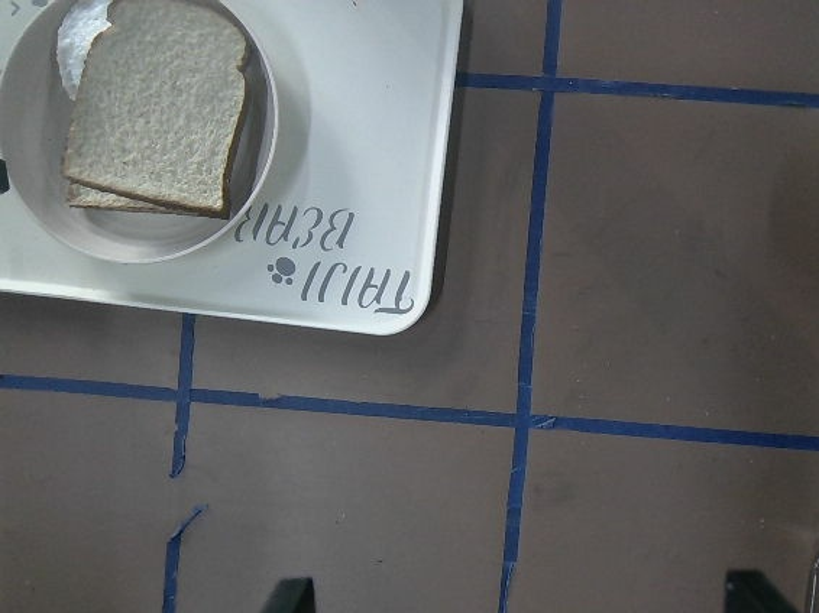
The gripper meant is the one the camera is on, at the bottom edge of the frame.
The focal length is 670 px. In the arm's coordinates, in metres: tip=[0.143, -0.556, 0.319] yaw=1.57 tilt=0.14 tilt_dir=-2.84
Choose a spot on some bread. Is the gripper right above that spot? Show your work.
Bread: pixel (155, 122)
Going straight down, the gripper lands at: (504, 447)
Error right in the image ≈ -0.228 m
Error up in the image ≈ 0.225 m
Image right, in the arm's axes = (cos(yaw), sin(yaw)) = (cos(1.57), sin(1.57)) = (0.001, 1.000)
Image up, in the arm's axes = (-sin(yaw), cos(yaw)) = (-1.000, 0.001)
Move = error right × image right + error up × image up = -0.228 × (0.001, 1.000) + 0.225 × (-1.000, 0.001) = (-0.225, -0.228) m
Goal = tip + move = (0.143, -0.556) + (-0.225, -0.228) = (-0.082, -0.784) m
Distance to move = √((-0.225)² + (-0.228)²) = 0.320 m
Lined up (within 0.02 m)? 0.320 ≥ 0.02, so no
